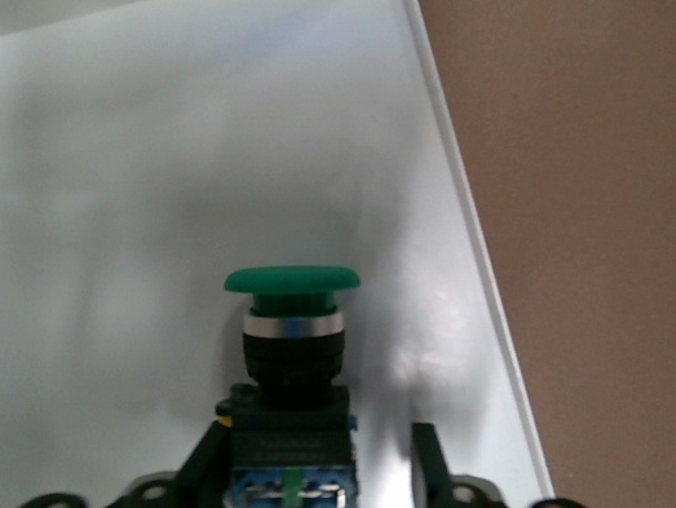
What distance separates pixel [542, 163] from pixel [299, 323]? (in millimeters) 120
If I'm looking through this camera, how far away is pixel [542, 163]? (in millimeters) 197
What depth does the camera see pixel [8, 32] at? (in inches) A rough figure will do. 7
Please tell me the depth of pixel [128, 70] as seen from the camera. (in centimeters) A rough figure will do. 18
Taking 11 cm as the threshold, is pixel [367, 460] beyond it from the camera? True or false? true
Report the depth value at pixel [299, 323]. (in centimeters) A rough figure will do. 15
